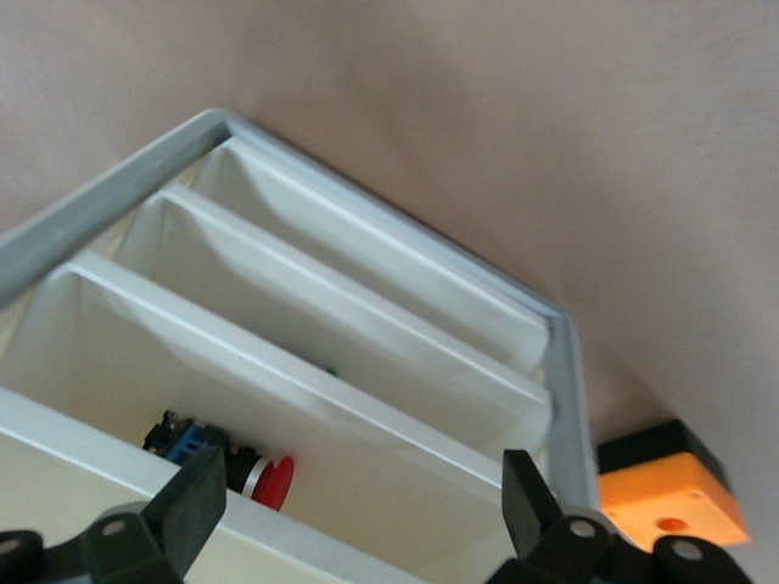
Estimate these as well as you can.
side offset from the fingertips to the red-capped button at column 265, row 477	58 mm to the left
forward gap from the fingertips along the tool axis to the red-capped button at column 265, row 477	82 mm
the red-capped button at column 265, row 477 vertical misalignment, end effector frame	41 mm down
